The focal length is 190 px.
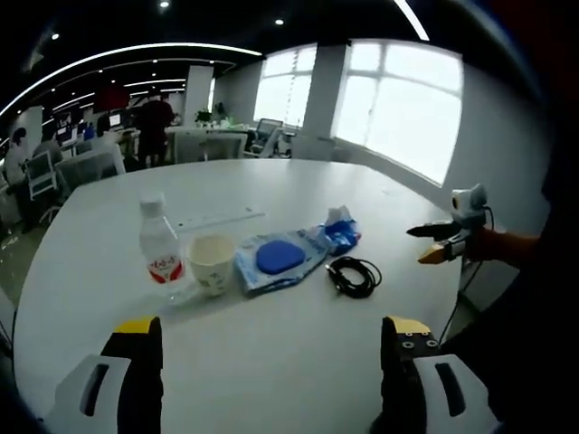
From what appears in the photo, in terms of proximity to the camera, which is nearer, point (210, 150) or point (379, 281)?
point (379, 281)

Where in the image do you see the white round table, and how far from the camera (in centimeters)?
(271, 353), 23.2 centimeters

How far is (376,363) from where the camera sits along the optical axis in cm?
21.8

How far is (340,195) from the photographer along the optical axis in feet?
2.388

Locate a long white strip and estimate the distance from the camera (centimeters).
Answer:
(222, 216), 50.0 centimeters

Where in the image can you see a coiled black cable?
[355, 276]

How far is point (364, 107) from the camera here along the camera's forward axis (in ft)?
6.997

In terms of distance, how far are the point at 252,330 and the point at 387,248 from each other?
0.415 m

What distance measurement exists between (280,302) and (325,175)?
0.764m

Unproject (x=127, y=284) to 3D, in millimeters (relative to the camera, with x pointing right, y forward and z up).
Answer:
(-294, 271, -104)

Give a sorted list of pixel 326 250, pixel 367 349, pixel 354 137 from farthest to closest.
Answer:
pixel 354 137, pixel 326 250, pixel 367 349

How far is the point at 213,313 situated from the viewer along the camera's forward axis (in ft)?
0.892

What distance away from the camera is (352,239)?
0.457 m

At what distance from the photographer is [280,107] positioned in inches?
139.68

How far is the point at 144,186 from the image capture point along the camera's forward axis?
0.616 m

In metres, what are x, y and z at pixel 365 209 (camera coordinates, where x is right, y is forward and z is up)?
(0.314, 0.662, 0.077)

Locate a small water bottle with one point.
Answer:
[159, 250]

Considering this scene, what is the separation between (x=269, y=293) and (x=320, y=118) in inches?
125.13

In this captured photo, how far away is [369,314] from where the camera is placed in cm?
30.0

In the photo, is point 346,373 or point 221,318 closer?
point 346,373

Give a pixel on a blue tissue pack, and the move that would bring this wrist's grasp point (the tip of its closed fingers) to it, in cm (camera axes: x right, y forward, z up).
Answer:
[340, 234], offset (15.0, 33.2, 3.9)

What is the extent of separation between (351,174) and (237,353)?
1082 mm

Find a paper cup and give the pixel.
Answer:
[213, 260]
